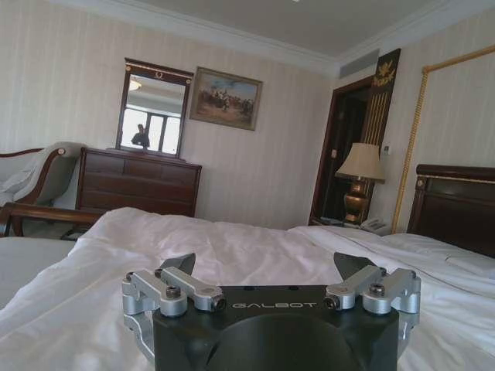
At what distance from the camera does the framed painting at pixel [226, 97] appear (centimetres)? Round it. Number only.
360
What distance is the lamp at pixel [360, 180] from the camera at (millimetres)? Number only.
2735
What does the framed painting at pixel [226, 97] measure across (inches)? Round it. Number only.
31
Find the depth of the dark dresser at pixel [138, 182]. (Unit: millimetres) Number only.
3024
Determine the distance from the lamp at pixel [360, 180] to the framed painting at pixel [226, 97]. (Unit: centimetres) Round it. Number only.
183
